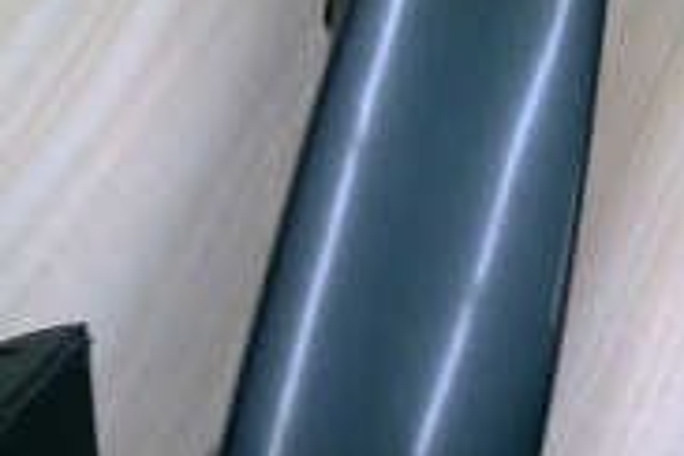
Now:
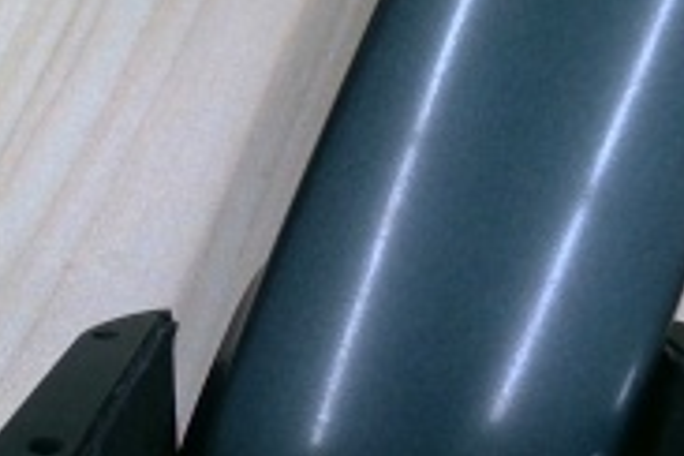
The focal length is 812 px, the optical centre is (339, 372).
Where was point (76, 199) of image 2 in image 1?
[57, 215]
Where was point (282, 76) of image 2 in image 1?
[248, 132]
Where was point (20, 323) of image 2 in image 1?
out of view
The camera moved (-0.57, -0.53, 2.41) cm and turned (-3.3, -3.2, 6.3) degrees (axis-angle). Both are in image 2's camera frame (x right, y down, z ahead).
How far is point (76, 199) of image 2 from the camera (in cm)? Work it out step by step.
In image 1: (57, 215)
Lens distortion: small
Corrected for the turn = (57, 215) rotated by (3.3, 3.2, -6.3) degrees = (86, 199)
Shift in x = 86 - 76 = 10 px
Pixels from centre = 86 - 339 = -253 px
Depth = (focal length * move right - pixels from centre * move ahead) / shift = (812 * (-0.57) - (-253) * 2.41) / 10 = (-462.84 - (-609.73)) / 10 = 146.89 / 10 = 14.7 cm
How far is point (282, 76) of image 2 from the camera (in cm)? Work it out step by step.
In image 1: (248, 132)
Lens distortion: small
Corrected for the turn = (248, 132) rotated by (3.3, 3.2, -6.3) degrees = (264, 91)
Shift in x = 264 - 282 = -18 px
Pixels from centre = 264 - 339 = -75 px
Depth = (focal length * move right - pixels from centre * move ahead) / shift = (812 * (-0.57) - (-75) * 2.41) / (-18) = (-462.84 - (-180.75)) / (-18) = -282.09 / (-18) = 15.7 cm
